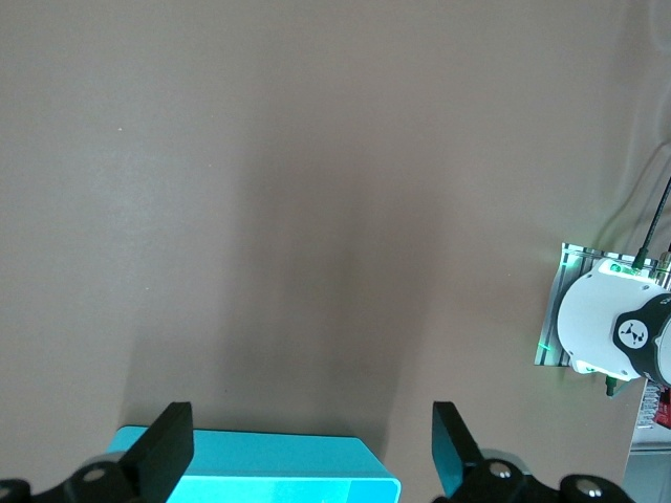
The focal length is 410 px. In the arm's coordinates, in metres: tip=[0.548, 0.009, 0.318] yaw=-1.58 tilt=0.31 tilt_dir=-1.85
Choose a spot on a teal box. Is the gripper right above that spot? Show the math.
Teal box: at (236, 466)
Going straight down, the gripper lands at: (248, 266)
Error right in the image ≈ -0.030 m
Error up in the image ≈ -0.198 m
Image right, in the arm's axes = (cos(yaw), sin(yaw)) = (cos(-1.58), sin(-1.58)) = (-0.009, -1.000)
Image up, in the arm's axes = (-sin(yaw), cos(yaw)) = (1.000, -0.009)
Move = error right × image right + error up × image up = -0.030 × (-0.009, -1.000) + (-0.198) × (1.000, -0.009) = (-0.198, 0.032) m
Goal = tip + move = (0.548, 0.009) + (-0.198, 0.032) = (0.350, 0.041) m
Length of the move = √((-0.198)² + 0.032²) = 0.201 m
Lined up (within 0.02 m)? 0.201 ≥ 0.02, so no
